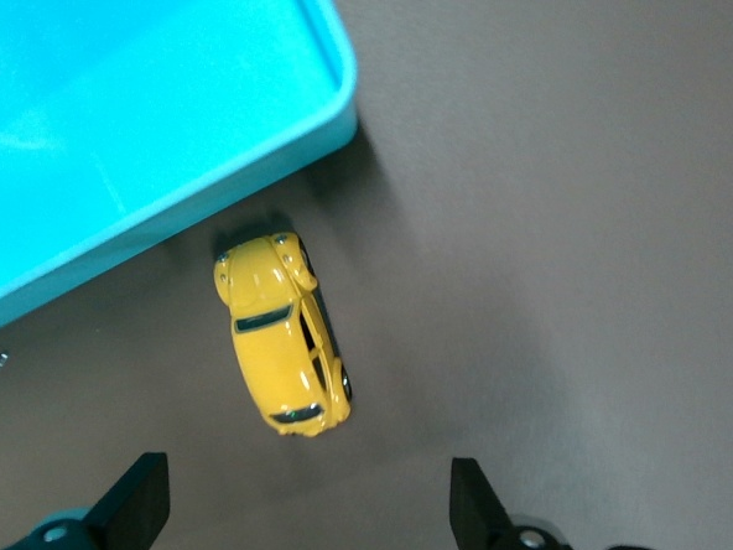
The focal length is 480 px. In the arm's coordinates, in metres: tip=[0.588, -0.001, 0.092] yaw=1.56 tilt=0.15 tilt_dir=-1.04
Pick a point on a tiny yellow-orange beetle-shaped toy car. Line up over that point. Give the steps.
Tiny yellow-orange beetle-shaped toy car: pixel (281, 332)
Where the gripper would land: (341, 397)
Offset right in the image ~ -0.025 m
Offset up in the image ~ 0.037 m
Image right, in the arm's axes = (cos(yaw), sin(yaw)) = (cos(1.56), sin(1.56)) = (0.011, 1.000)
Image up, in the arm's axes = (-sin(yaw), cos(yaw)) = (-1.000, 0.011)
Move = offset right * image right + offset up * image up = -0.025 * (0.011, 1.000) + 0.037 * (-1.000, 0.011) = (-0.037, -0.025) m
Goal = tip + move = (0.588, -0.001) + (-0.037, -0.025) = (0.551, -0.026) m
Length of the move = sqrt((-0.037)**2 + (-0.025)**2) = 0.045 m
Lined up already (within 0.02 m)? 0.045 >= 0.02, so no
